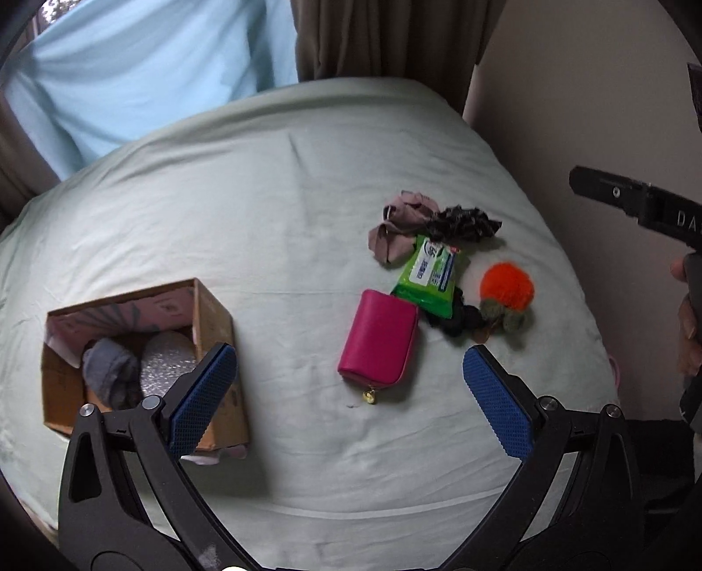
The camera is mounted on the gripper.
Which sideways nudge to the green wipes pack is the risky one with the silver glitter disc nearby, right or left from the camera's view?
1. left
2. right
1
If the gripper were lined up over the pink pouch but meant to reach the silver glitter disc, which way should it shift in the image, right or left?
1. left
2. right
1
Suppose a pointer is wrongly resting on the pink pouch instead of the orange pom-pom. To fix it, should it slide right or left in the picture?
1. right
2. left
1
To shove the cardboard box near [215, 316] toward the middle of the image, which side of it do you press on, right or left?
1. right
2. left
2
